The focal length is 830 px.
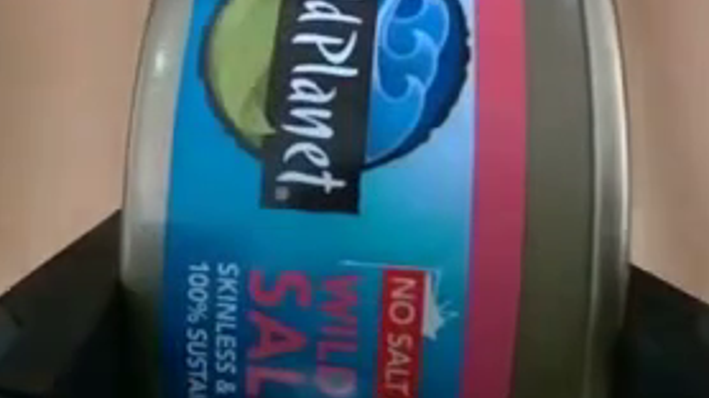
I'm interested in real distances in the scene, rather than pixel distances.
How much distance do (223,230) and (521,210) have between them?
2.6cm

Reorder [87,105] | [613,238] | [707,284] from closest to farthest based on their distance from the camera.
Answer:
[613,238] → [707,284] → [87,105]

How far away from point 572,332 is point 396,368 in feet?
0.050

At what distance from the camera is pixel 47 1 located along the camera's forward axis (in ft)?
1.250

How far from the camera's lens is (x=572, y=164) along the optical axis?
0.075 m

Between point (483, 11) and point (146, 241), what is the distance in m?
0.038

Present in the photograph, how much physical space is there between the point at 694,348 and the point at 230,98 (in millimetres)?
44

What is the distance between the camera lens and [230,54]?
79 millimetres

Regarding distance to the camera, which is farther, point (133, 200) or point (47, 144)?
point (47, 144)

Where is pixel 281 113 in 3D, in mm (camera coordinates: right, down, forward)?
(-7, -8, 76)

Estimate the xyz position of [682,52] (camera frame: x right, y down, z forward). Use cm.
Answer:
(11.9, -5.5, 31.8)

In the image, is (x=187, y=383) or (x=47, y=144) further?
(x=47, y=144)

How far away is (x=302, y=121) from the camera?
76mm

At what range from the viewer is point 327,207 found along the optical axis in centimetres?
7.5

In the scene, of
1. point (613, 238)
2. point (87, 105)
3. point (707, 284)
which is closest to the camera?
point (613, 238)

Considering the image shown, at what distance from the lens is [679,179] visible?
31.6 cm

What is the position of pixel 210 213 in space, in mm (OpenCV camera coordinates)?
(-14, 1, 76)

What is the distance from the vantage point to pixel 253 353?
7.7 cm

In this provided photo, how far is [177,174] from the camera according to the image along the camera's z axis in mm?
77

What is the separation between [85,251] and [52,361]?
24 mm

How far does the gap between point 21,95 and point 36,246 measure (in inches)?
2.89

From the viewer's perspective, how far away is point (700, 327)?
0.076 m

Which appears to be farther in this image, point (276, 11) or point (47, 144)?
point (47, 144)
